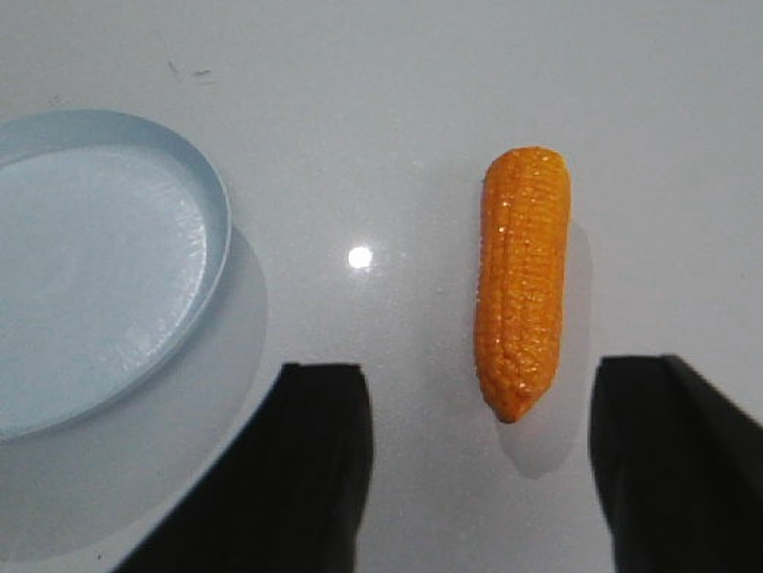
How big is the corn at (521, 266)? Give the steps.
Real span ≈ 13.4 cm
Edges: (511, 421), (529, 146)
Span in pixels = √((529 - 511)² + (421 - 146)²) = 276 px
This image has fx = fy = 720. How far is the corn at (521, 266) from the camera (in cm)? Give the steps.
Depth = focal length × real span / span in pixels = 720 × 13.4 / 276 = 35.0 cm
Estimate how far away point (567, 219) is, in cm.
35.1
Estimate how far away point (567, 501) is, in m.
0.308
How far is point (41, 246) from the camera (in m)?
0.394
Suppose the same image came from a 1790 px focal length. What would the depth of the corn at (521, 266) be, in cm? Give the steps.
Depth = focal length × real span / span in pixels = 1790 × 13.4 / 276 = 86.9 cm
